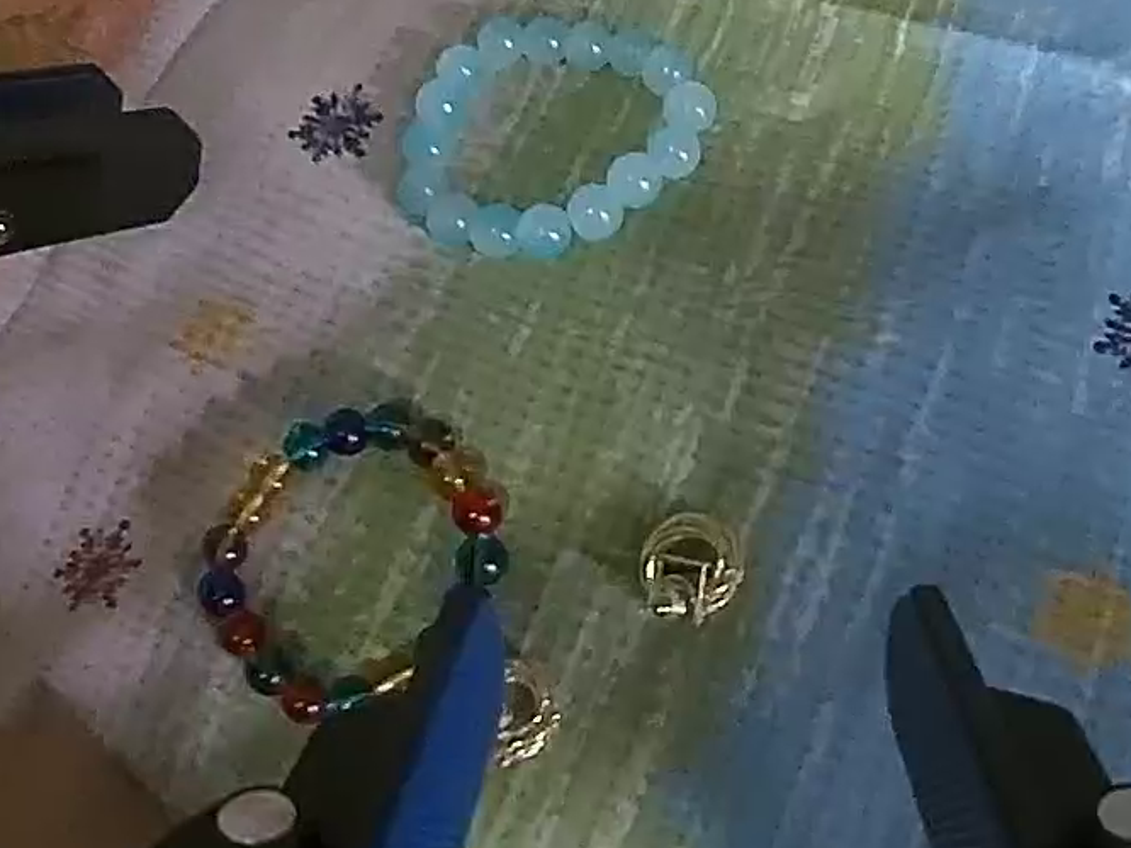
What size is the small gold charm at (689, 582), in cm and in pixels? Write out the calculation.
Actual size ≈ 2.0 cm
Edges: (681, 621), (703, 516)
Size in the image = √((703 - 681)² + (621 - 516)²) = 107 px
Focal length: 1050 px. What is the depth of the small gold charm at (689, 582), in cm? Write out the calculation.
Distance from the camera = focal length · actual size / size in the image = 1050 · 2.0 / 107 = 19.6 cm
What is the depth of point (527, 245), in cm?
21.7
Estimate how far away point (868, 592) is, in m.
0.179
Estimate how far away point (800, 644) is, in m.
0.177
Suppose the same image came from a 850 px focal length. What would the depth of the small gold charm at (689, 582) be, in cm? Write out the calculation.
Distance from the camera = focal length · actual size / size in the image = 850 · 2.0 / 107 = 15.9 cm
